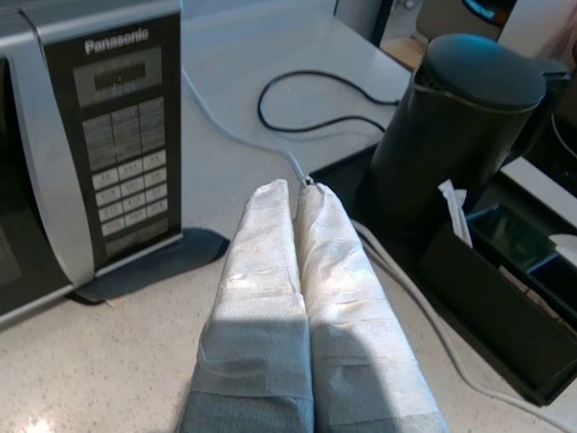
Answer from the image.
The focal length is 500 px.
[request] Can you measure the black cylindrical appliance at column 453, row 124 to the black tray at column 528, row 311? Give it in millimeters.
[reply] 185 millimeters
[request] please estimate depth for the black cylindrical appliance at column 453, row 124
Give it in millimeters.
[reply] 489 millimeters
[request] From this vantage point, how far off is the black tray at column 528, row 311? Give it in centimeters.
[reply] 47.5 centimeters
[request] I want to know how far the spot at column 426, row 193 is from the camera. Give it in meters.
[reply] 0.552 meters
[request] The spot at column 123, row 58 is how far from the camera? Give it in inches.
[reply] 13.1 inches
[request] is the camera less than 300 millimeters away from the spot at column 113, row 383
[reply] nope
